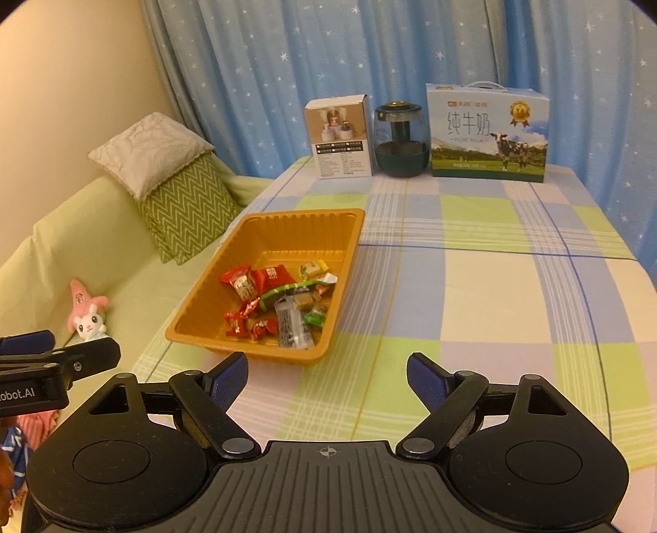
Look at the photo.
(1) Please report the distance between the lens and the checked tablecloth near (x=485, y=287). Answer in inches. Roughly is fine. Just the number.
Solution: 15
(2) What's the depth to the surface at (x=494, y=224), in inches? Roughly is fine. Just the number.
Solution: 19
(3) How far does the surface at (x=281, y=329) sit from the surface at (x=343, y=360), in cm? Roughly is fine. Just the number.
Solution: 9
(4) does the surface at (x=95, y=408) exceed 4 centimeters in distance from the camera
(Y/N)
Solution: Y
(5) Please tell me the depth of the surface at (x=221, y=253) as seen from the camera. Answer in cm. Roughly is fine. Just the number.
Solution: 45
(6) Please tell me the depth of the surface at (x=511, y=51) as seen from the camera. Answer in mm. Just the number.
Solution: 528
